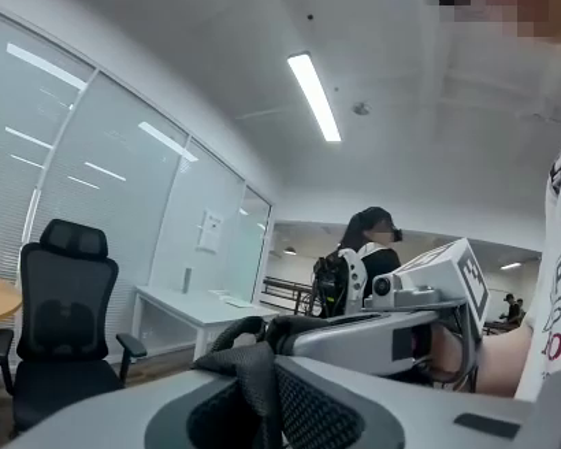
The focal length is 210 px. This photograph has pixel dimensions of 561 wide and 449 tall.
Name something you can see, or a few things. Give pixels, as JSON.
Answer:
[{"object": "black webbing strap", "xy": [275, 438]}, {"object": "chair", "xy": [62, 321]}]

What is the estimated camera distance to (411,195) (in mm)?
2926

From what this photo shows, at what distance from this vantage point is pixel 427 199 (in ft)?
9.26

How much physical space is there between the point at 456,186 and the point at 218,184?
344.0cm

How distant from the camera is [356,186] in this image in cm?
328.0

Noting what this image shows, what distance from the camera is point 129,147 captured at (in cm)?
148.6

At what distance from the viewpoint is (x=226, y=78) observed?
7.620 feet

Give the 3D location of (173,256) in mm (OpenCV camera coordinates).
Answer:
(-1096, 305, 1930)

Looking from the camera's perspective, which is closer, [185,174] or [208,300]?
[208,300]

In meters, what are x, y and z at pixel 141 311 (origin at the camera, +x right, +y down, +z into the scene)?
(-1.264, 0.755, 1.530)

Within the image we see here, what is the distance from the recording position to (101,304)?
829 mm

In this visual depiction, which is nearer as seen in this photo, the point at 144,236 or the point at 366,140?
the point at 144,236

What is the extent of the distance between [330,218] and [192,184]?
7.029ft

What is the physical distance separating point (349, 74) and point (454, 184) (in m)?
2.20

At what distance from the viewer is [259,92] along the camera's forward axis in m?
2.50

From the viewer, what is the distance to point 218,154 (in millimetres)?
2405

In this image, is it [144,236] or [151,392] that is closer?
[151,392]

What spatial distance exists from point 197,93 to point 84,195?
1602 mm
